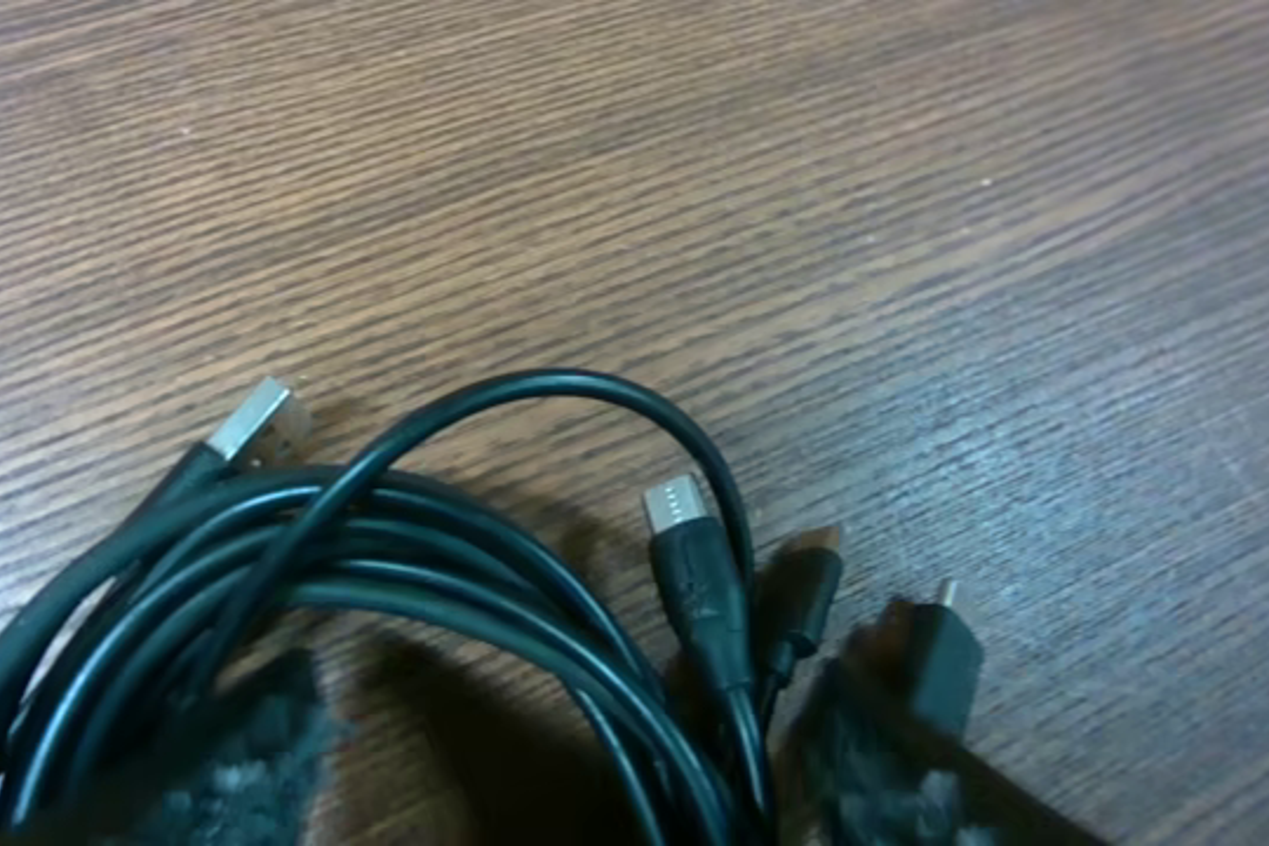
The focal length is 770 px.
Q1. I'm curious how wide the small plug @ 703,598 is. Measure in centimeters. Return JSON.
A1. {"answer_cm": 1.1}

